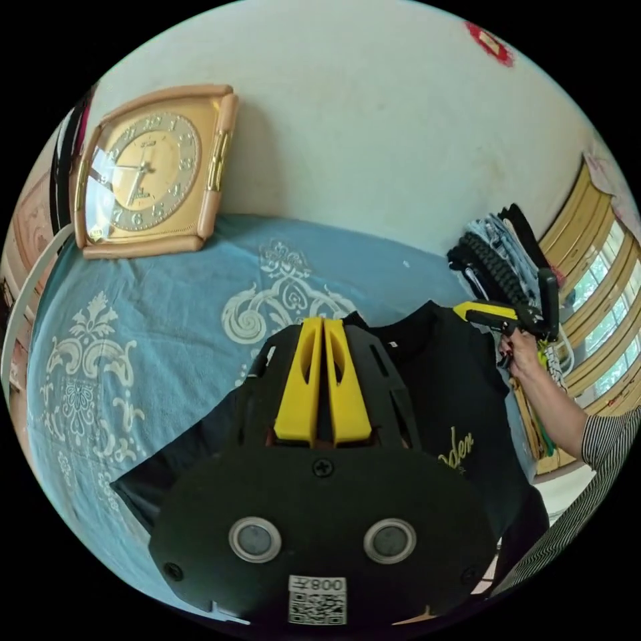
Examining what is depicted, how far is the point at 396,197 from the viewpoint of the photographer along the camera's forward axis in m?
0.580

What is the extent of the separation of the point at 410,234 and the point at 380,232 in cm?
16.3

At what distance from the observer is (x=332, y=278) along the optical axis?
0.463m

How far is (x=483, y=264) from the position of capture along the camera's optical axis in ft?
2.180

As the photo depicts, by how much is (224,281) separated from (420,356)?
1.517 feet

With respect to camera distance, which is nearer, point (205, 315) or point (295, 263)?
point (205, 315)

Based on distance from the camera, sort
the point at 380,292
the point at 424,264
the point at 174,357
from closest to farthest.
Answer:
the point at 174,357, the point at 380,292, the point at 424,264

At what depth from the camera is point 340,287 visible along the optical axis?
0.454 m

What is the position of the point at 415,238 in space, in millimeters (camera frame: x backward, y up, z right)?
(-762, 407, 424)

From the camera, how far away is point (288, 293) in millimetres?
393

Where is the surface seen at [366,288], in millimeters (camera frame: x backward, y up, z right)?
(-486, 101, 112)

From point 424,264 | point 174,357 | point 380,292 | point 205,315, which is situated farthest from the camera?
point 424,264

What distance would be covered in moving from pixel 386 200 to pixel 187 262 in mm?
675

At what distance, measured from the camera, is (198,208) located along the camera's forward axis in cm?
33.5

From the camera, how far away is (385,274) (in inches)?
21.86

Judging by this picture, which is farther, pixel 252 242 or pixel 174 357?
pixel 252 242

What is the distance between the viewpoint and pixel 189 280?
32.8 cm

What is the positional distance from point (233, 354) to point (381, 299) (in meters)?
0.375

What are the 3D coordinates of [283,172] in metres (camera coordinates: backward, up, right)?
(-0.445, 0.459, -0.123)

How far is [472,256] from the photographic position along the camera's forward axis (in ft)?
2.347

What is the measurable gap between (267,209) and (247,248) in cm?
21.6

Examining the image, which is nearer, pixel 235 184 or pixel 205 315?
pixel 205 315

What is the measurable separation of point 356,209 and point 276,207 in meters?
0.282
